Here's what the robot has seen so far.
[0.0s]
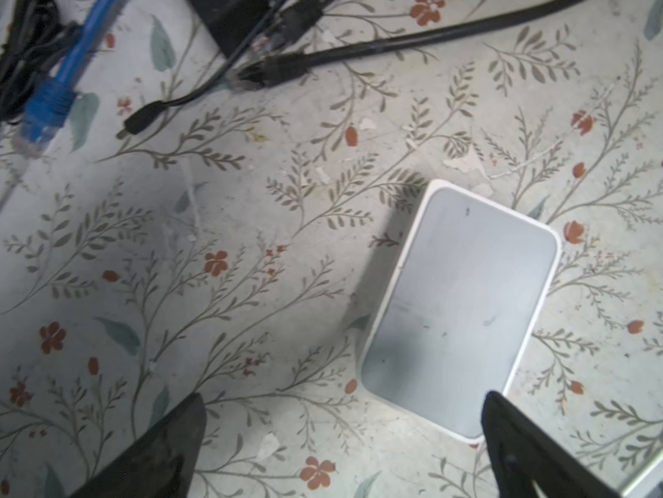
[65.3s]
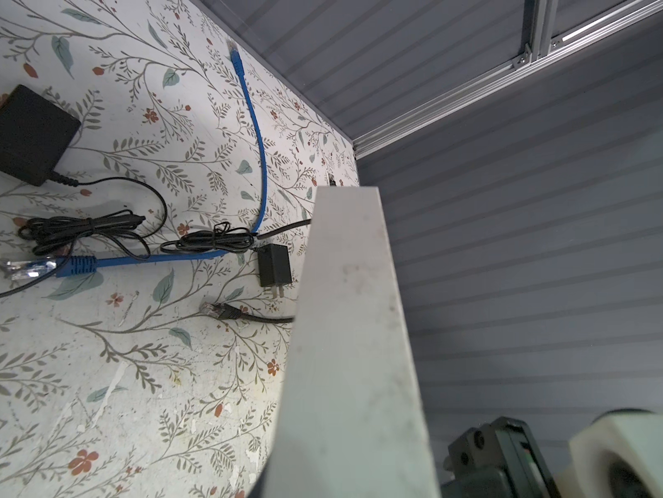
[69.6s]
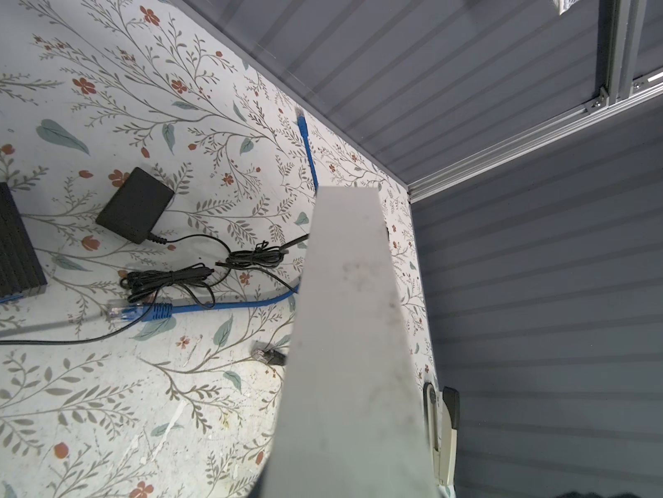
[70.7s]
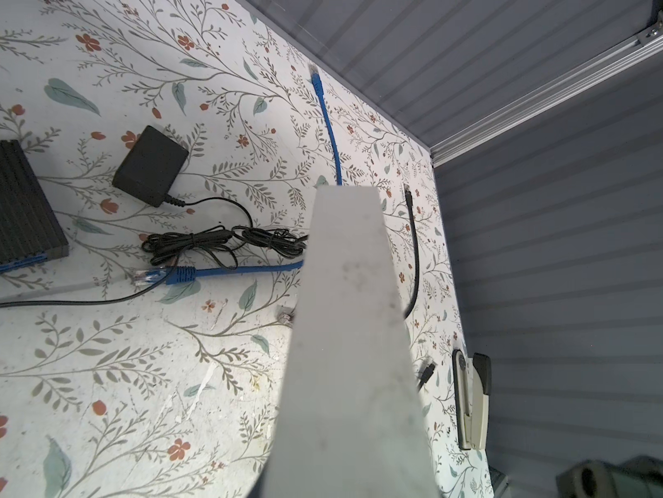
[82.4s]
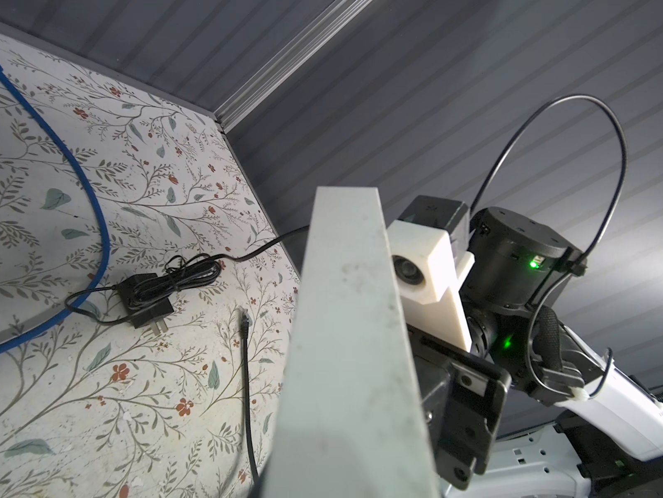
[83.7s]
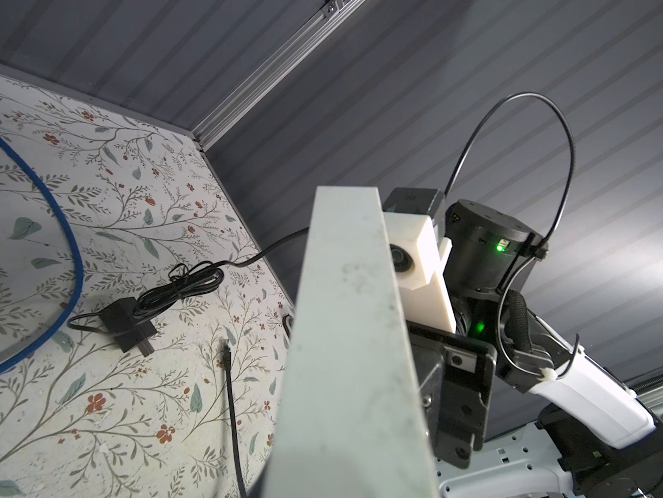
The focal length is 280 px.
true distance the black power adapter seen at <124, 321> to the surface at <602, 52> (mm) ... 896
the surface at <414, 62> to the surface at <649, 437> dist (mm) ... 681
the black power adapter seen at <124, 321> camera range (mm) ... 309
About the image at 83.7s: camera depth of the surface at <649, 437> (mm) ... 297
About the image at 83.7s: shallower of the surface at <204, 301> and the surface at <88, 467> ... surface at <88, 467>
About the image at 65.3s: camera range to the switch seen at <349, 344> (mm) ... 52
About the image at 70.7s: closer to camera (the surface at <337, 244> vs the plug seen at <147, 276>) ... surface at <337, 244>
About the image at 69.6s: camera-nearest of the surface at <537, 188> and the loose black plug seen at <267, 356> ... loose black plug seen at <267, 356>
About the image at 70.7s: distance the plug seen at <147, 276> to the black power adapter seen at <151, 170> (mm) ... 77
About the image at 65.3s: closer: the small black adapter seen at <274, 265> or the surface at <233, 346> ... surface at <233, 346>
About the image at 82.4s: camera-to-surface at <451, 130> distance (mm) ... 599
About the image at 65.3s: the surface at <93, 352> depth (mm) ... 212
